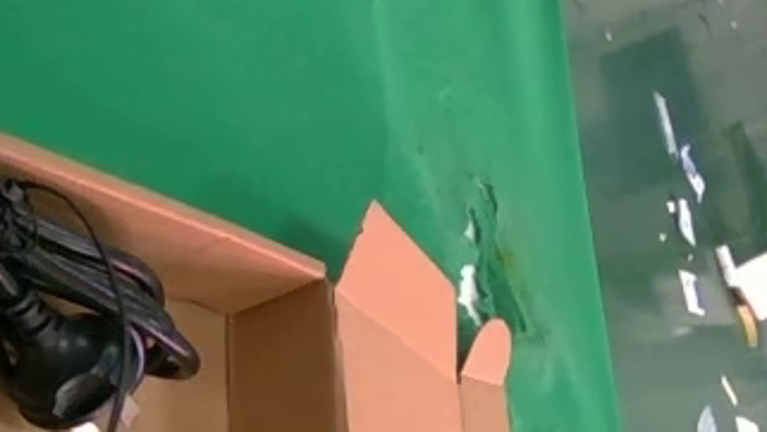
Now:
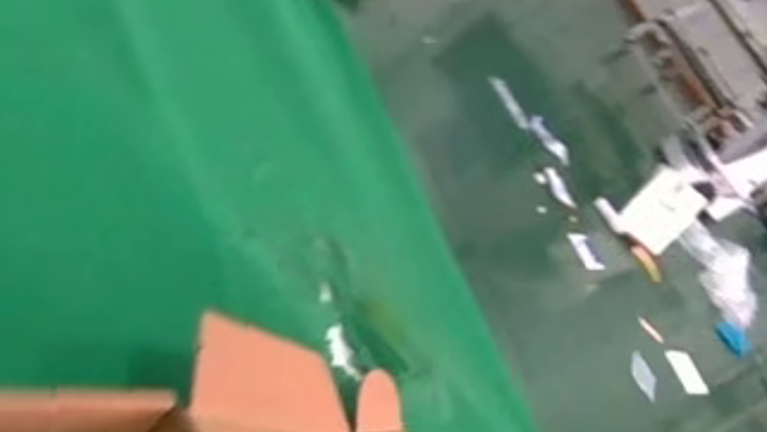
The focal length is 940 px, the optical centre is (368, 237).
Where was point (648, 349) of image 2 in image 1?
[721, 409]
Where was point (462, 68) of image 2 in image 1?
[627, 74]
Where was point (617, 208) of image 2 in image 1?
[736, 262]
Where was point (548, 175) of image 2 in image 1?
[679, 206]
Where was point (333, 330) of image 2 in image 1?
[467, 269]
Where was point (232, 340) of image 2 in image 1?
[387, 237]
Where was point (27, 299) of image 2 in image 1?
[208, 133]
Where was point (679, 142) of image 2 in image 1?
out of view
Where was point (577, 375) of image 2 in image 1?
[641, 409]
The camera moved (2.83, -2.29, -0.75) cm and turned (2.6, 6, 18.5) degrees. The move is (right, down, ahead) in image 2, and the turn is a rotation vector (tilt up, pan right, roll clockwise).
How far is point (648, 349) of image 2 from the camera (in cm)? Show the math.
In image 1: (721, 409)
Lens distortion: small
Without the rotation = (721, 409) rotated by (-2.6, -6, -18.5) degrees = (657, 343)
Parallax in x = 657 - 648 = 9 px, too small to triangulate
Depth by eye ≈ 346.8 cm
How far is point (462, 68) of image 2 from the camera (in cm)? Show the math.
In image 1: (627, 74)
Lens distortion: small
Without the rotation = (627, 74) rotated by (-2.6, -6, -18.5) degrees = (468, 64)
Parallax in x = 468 - 462 = 6 px, too small to triangulate
Depth by eye ≈ 377.7 cm
